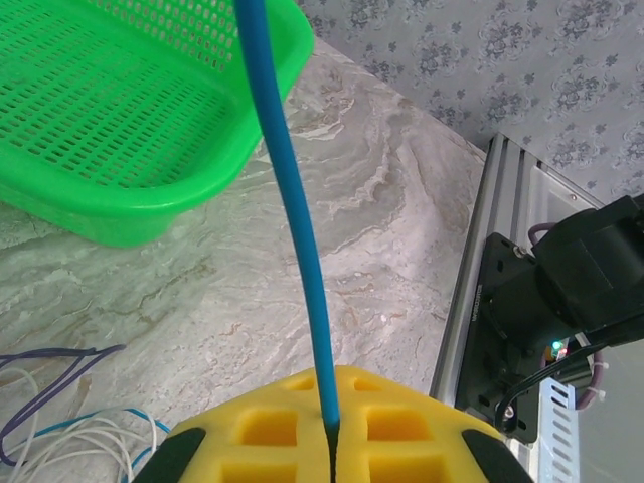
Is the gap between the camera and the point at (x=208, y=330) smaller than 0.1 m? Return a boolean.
false
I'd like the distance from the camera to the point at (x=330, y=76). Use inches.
Somewhere near 18.4 in.
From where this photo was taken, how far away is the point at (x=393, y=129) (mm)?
Roughly 461 mm.
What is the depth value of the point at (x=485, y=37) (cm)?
49.5 cm, roughly.
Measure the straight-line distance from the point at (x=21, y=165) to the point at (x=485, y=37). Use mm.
520 mm
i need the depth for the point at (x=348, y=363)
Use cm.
28.1 cm, roughly.
